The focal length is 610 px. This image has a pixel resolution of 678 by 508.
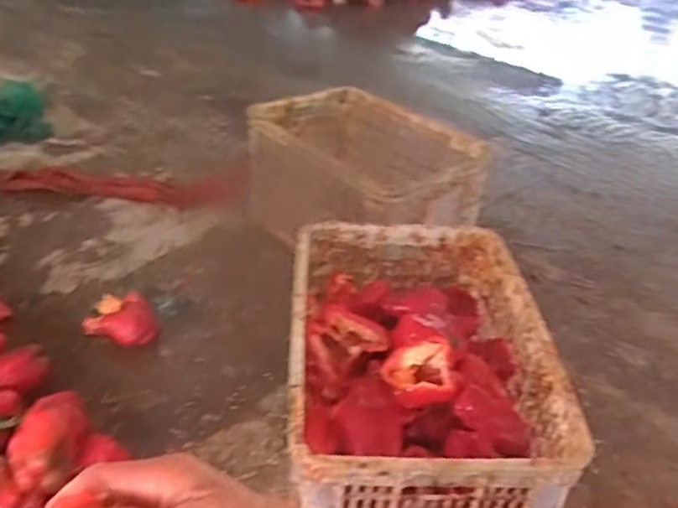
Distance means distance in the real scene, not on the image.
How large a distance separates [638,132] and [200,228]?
193.7 cm

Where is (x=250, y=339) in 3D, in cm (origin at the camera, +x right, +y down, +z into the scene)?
(-18.2, 17.7, 124.8)

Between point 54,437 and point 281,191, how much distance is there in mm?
787

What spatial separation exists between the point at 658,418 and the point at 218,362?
2.846ft

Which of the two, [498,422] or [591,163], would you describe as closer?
[498,422]

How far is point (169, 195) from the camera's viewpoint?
171.9 cm

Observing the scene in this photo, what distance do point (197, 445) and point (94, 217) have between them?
78.5 centimetres

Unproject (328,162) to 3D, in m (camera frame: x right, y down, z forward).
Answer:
(-0.022, -0.196, 1.297)

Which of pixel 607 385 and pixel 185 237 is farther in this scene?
pixel 185 237

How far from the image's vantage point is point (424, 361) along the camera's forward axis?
86.2 centimetres

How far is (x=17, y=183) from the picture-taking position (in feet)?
5.554

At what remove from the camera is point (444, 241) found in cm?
113.1

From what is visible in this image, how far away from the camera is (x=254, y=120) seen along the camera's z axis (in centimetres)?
143.6

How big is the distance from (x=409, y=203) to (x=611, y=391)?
0.559 m

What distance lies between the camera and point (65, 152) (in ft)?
6.047

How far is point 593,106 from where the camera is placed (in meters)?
2.637

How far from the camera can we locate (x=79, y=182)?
1698 millimetres

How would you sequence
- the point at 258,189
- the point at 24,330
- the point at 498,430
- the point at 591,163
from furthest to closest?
the point at 591,163, the point at 258,189, the point at 24,330, the point at 498,430

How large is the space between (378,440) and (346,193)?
0.586m

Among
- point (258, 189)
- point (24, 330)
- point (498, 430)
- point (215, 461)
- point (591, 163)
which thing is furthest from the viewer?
point (591, 163)

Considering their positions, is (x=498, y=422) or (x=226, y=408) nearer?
(x=498, y=422)

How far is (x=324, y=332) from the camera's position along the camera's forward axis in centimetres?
97.5

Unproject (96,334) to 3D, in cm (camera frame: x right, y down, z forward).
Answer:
(-49.3, 16.3, 123.3)
